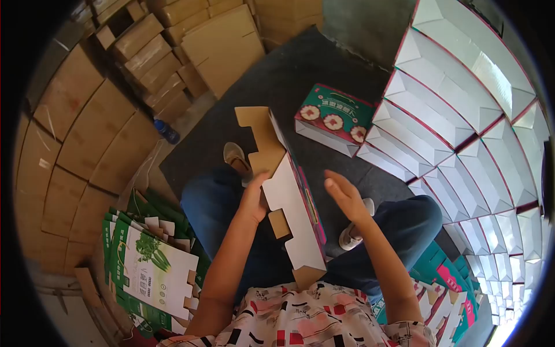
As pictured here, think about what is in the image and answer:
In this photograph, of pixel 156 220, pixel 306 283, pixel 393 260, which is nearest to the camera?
pixel 393 260

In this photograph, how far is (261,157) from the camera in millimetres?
395

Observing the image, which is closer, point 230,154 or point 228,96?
point 230,154

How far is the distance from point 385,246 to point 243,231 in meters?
0.283

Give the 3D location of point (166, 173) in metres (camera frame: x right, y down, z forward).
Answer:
(-0.652, -0.043, 0.825)

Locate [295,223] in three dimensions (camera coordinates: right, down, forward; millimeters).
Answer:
(25, 92, 384)

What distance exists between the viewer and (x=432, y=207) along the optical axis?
0.298 meters

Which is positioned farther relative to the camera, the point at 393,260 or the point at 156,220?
the point at 156,220

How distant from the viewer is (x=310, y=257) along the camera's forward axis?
37.7cm

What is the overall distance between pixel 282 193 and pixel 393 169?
0.663 m

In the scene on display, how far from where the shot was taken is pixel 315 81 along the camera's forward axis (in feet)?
3.297

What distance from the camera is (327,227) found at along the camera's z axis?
29.01 inches

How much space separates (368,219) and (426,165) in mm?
531

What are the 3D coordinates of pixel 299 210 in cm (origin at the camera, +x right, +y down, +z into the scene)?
(3.5, 6.6, 40.0)

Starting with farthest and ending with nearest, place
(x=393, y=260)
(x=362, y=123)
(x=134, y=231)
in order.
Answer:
(x=362, y=123) → (x=134, y=231) → (x=393, y=260)

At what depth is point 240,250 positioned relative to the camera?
12.91 inches

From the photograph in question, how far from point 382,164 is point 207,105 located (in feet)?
3.439

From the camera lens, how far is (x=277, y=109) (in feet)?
3.418

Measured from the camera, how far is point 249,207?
0.344 meters

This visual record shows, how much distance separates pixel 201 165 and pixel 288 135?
1.783ft

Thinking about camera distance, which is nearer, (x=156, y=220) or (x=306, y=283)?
(x=306, y=283)

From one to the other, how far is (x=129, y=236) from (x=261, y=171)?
648 mm

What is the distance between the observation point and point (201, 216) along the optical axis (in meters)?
0.365
